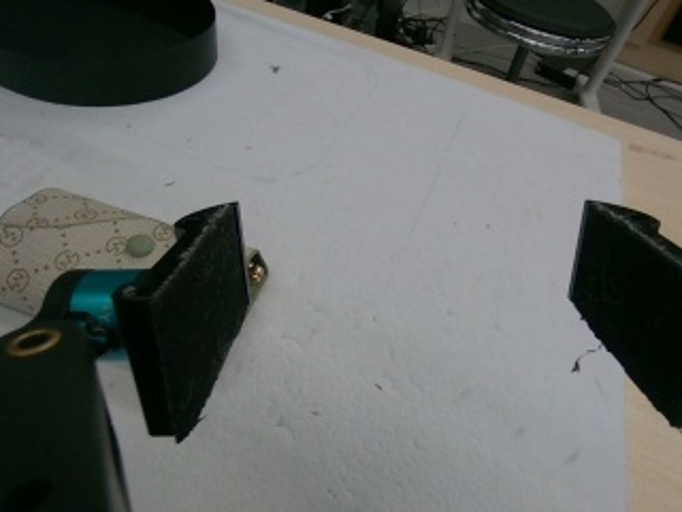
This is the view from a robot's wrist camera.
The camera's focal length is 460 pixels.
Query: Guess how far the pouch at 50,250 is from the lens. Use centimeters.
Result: 18.2 centimeters
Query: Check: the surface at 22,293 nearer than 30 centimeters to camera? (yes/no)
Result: Yes
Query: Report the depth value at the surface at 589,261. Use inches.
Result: 3.9 inches
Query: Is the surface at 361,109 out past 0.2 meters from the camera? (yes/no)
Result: Yes
